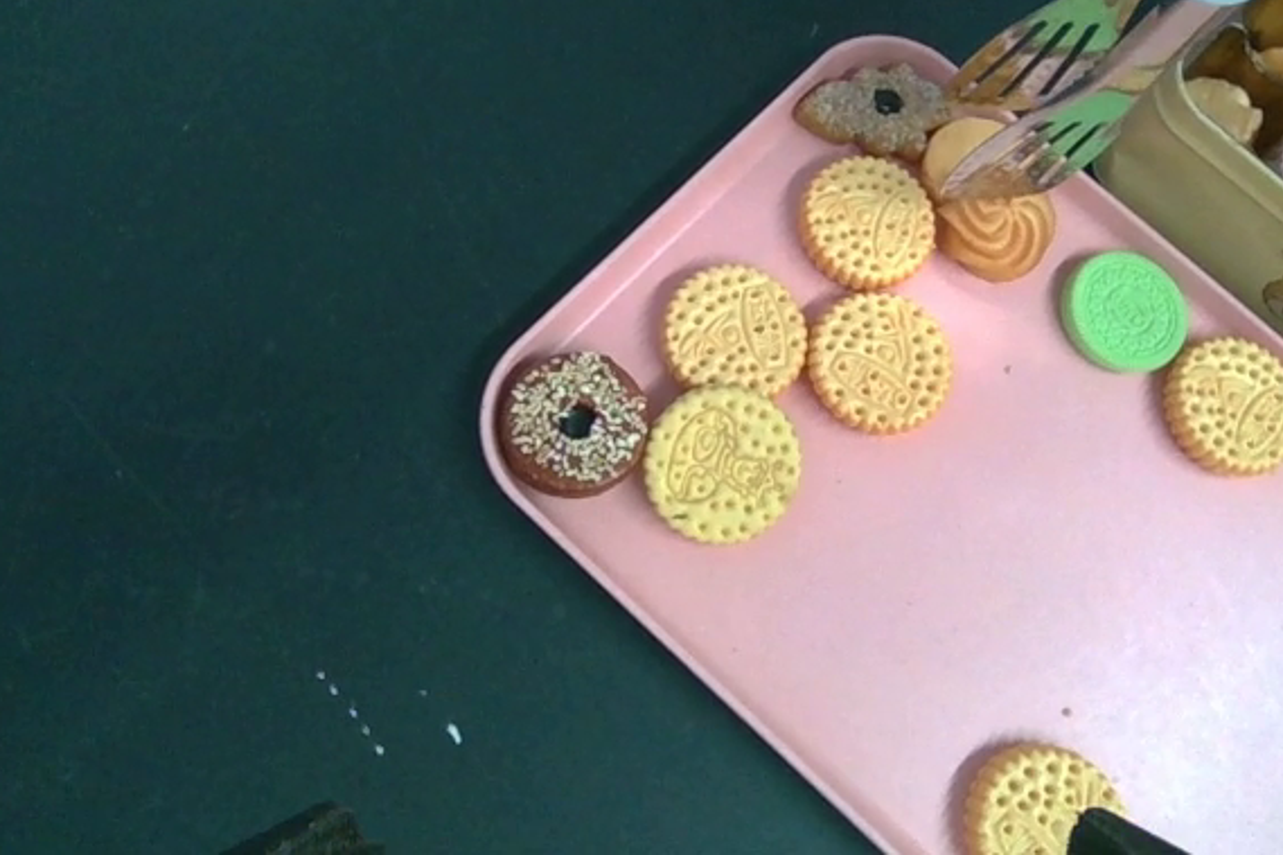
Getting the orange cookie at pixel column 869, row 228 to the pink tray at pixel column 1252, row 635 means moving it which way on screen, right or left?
right
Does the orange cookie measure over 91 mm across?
no
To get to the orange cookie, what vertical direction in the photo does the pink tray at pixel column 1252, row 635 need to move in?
up
